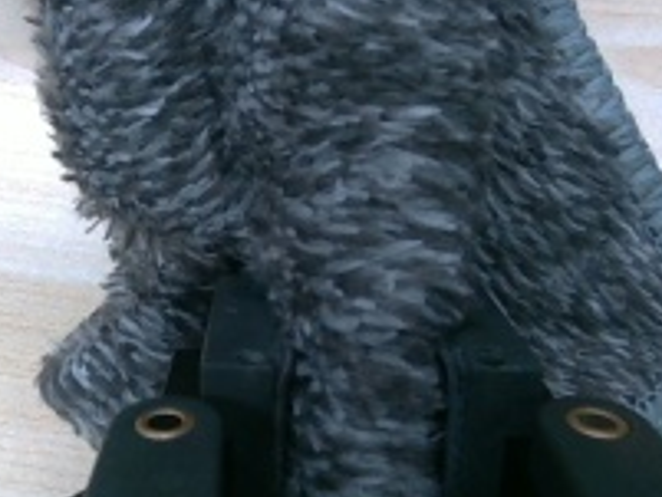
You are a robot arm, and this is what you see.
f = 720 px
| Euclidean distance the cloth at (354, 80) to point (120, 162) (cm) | 3.1 |
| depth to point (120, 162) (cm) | 8.8 |
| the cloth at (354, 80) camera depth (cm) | 8.2 |
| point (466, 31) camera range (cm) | 8.4 |
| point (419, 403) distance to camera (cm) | 8.1 |
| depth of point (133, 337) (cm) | 9.7 |
